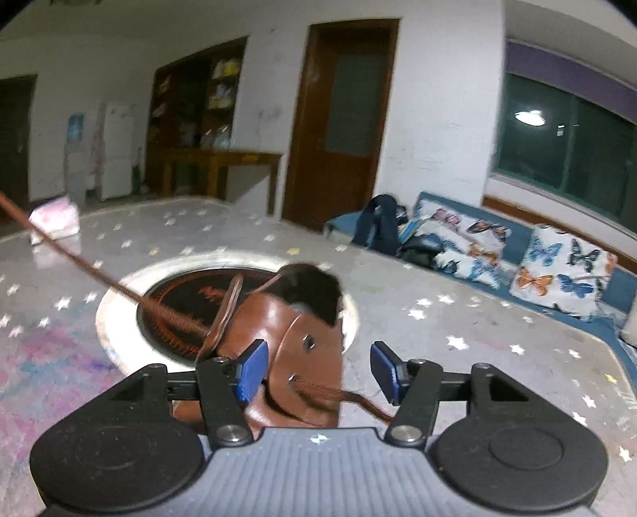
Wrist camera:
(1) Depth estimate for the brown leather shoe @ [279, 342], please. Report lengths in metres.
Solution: 0.17 m
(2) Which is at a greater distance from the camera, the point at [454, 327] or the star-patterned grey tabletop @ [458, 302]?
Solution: the star-patterned grey tabletop @ [458, 302]
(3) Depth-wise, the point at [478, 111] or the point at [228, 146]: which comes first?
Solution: the point at [478, 111]
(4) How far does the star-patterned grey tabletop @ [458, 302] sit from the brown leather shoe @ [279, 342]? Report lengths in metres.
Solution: 0.37 m
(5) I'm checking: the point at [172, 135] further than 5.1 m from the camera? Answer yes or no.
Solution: no
